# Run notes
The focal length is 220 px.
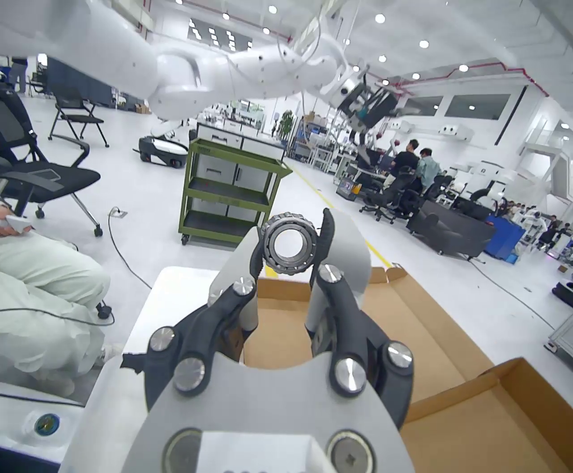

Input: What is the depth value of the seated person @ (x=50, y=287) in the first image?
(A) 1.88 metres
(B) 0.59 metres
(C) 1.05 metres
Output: (B) 0.59 metres
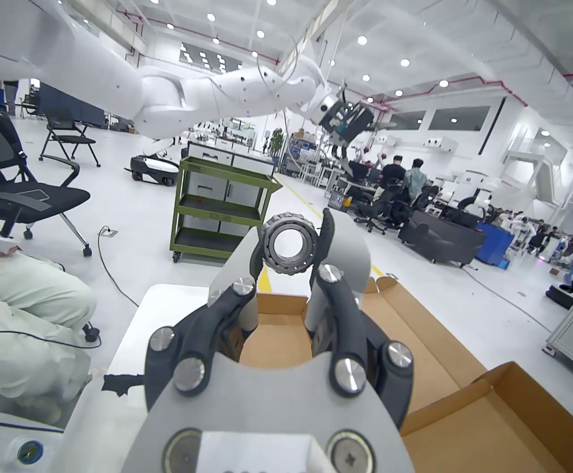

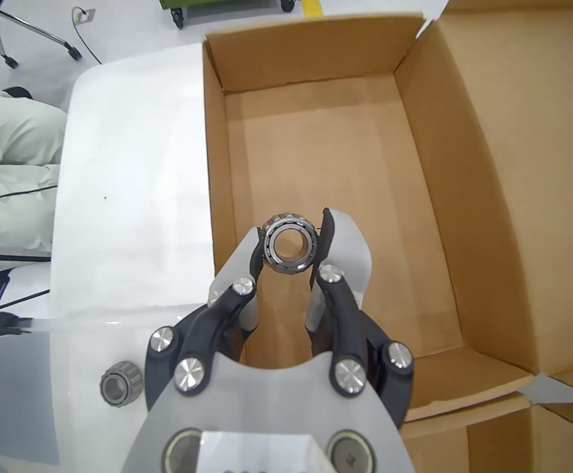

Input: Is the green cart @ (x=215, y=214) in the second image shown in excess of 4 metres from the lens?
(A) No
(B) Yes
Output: (A) No
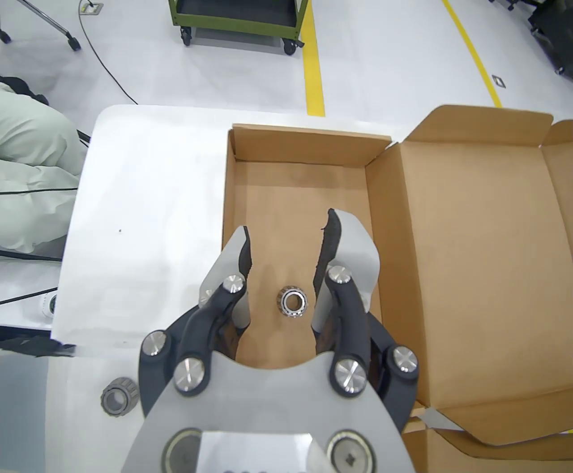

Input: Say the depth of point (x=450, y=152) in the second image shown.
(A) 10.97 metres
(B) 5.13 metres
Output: (B) 5.13 metres
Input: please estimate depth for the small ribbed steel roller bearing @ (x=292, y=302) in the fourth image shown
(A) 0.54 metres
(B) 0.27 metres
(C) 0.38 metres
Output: (B) 0.27 metres
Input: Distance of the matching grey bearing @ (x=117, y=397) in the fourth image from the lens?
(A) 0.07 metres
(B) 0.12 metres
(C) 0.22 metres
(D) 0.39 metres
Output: (C) 0.22 metres
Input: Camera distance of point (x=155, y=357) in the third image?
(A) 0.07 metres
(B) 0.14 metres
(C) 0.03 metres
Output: (A) 0.07 metres
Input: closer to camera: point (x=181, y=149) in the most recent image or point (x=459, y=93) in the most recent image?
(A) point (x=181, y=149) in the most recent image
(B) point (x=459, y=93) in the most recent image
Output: (A) point (x=181, y=149) in the most recent image
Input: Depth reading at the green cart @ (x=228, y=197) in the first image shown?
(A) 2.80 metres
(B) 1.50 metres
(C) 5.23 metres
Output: (B) 1.50 metres
